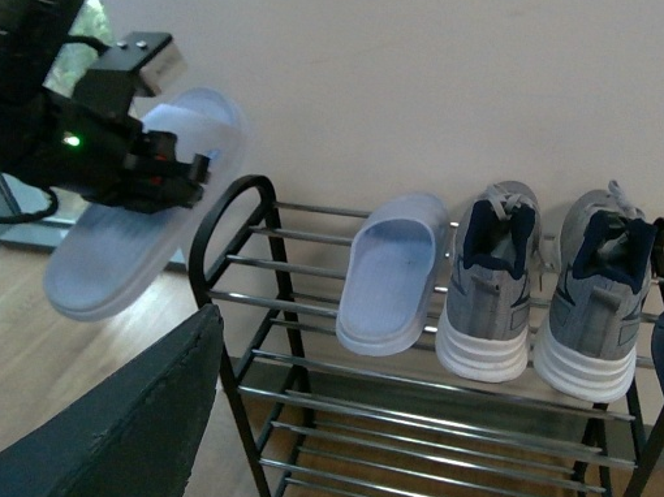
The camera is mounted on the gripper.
What's the camera depth reading for the shoe seen at (x=483, y=322)?
44.8 centimeters.

left or right for the shoe seen at (x=483, y=322)
Right.

